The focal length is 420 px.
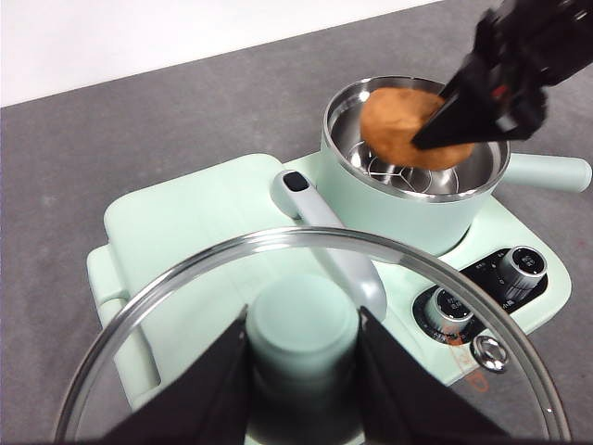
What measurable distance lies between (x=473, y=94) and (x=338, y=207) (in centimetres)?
13.6

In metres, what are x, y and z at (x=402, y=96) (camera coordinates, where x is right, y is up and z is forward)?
(0.085, 0.108, 0.362)

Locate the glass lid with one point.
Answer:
(185, 279)

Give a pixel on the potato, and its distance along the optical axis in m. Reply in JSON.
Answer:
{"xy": [399, 125], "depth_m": 0.345}

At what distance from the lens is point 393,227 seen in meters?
0.341

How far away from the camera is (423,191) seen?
40.0cm

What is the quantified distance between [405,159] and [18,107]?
0.526 metres

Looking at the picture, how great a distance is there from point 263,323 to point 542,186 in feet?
1.180

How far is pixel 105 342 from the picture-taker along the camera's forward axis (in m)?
0.151

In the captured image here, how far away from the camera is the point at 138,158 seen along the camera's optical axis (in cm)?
51.7

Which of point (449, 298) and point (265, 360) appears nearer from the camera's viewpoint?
point (265, 360)

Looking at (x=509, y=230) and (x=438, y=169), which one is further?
(x=509, y=230)

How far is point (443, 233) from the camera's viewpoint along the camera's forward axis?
1.152ft

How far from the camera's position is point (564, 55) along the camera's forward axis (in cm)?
26.8

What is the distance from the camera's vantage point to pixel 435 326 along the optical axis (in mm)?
330

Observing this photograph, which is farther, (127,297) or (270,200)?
(270,200)

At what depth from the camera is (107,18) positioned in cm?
55.4

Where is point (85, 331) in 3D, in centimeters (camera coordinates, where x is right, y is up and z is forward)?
(-19.3, -9.6, 37.6)

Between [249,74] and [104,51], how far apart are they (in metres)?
0.202
